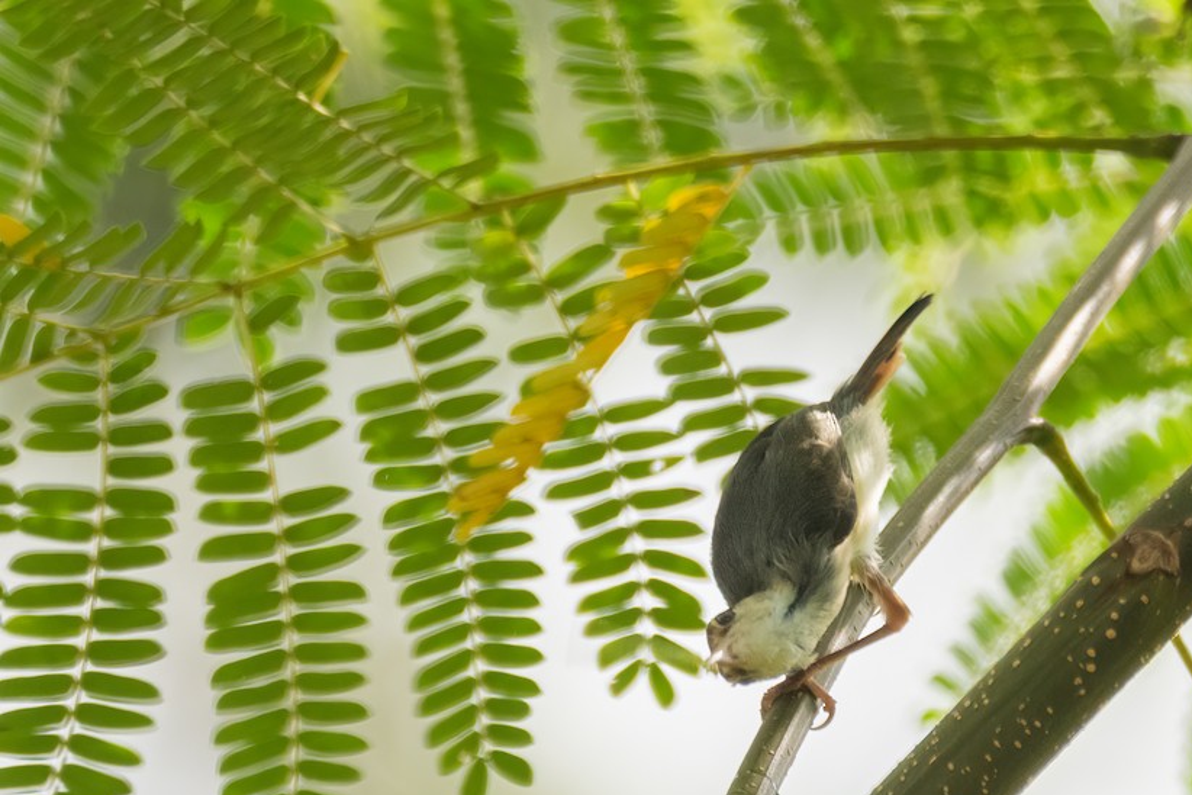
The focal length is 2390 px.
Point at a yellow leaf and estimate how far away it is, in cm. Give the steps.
Position in the image: (586, 350)
Edges: (458, 534), (740, 176)
Size in the image = √((740 - 458)² + (534 - 176)²) = 456 px
Physical size ≈ 8.0 cm
Distance from the camera = focal length × physical size / size in the image = 2390 × 8.0 / 456 = 41.9 cm
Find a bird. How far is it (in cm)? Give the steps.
Position in the image: (804, 534)
Edges: (763, 713), (920, 298)
Size in the image = √((920 - 763)² + (713 - 298)²) = 444 px
Physical size ≈ 10.0 cm
Distance from the camera = focal length × physical size / size in the image = 2390 × 10.0 / 444 = 53.8 cm
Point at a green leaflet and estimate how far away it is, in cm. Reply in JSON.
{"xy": [427, 546], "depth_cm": 45.3}
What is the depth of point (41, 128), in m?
0.49
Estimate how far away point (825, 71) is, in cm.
53.9
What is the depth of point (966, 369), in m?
0.58
